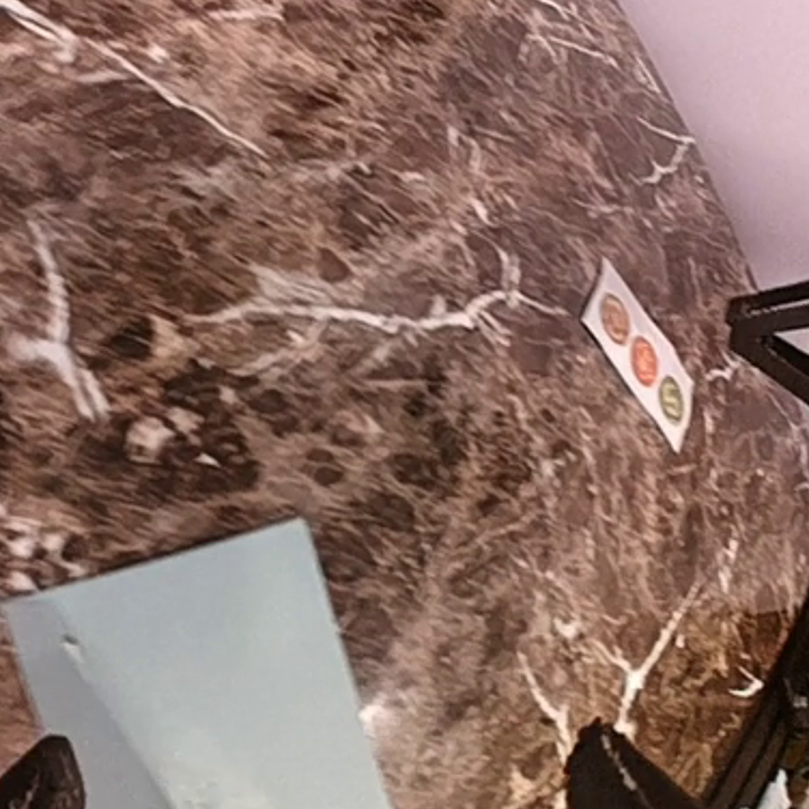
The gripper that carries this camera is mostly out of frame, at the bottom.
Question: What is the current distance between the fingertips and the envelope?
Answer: About 0.141 m

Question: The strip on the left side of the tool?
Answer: No

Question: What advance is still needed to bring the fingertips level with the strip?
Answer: About 0.338 m

